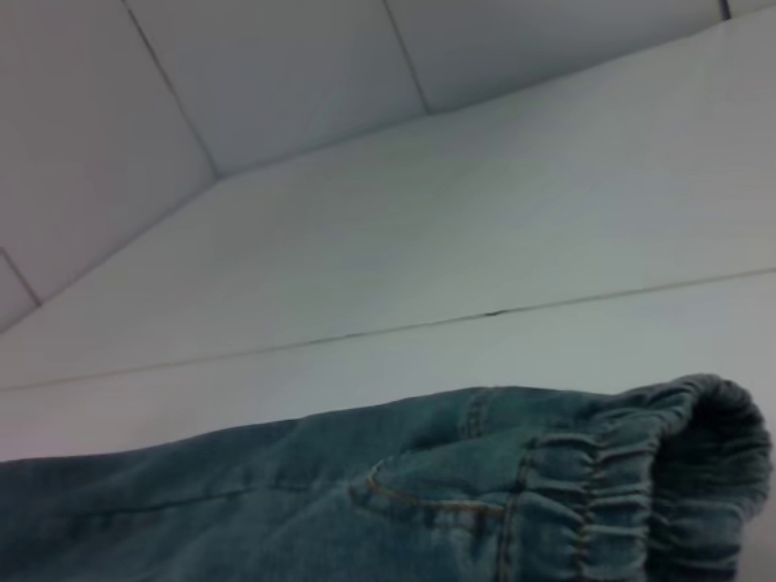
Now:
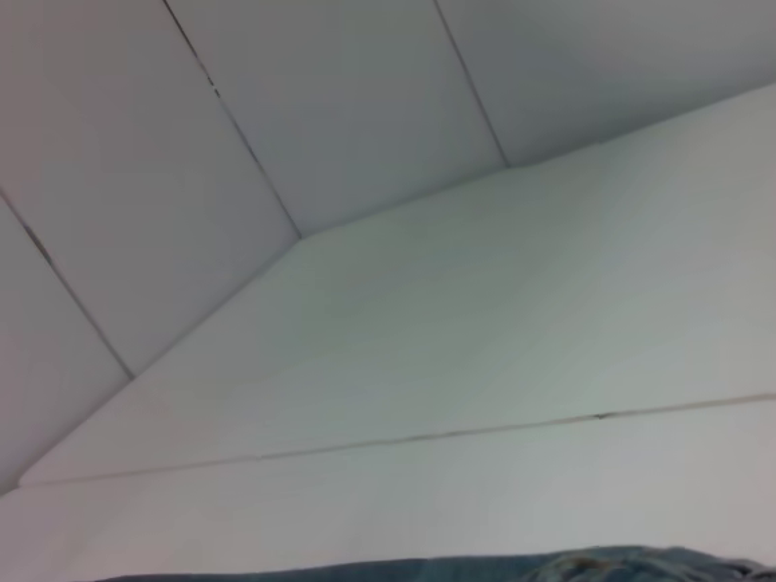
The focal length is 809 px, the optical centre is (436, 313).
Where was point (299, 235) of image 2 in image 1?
[217, 175]
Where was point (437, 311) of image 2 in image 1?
[344, 234]
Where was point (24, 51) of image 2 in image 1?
out of view
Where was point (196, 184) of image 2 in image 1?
[111, 113]
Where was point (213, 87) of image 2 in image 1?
[134, 17]
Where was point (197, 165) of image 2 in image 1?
[113, 94]
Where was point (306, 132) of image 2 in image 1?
[227, 68]
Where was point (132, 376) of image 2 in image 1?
[38, 303]
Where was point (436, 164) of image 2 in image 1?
[357, 108]
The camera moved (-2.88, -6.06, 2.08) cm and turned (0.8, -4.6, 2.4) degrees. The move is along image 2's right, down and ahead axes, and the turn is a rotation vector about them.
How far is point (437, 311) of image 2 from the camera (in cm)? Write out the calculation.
In image 1: (344, 234)
Lens distortion: small
With the camera's turn undone = (344, 234) rotated by (-0.8, 4.6, -2.4) degrees = (406, 248)
Parallax in y = 248 - 311 = -63 px
Pixels from centre = 248 - 313 = -65 px
Depth = (focal length × move down - pixels from centre × move ahead) / parallax = (809 × (-6.06) - (-65) × 2.08) / (-63) = (-4902.54 - (-135.2)) / (-63) = -4767.34 / (-63) = 75.7 cm
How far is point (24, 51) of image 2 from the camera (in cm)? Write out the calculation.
In image 1: out of view, so can't triangulate
Depth by eye ≈ 94.3 cm
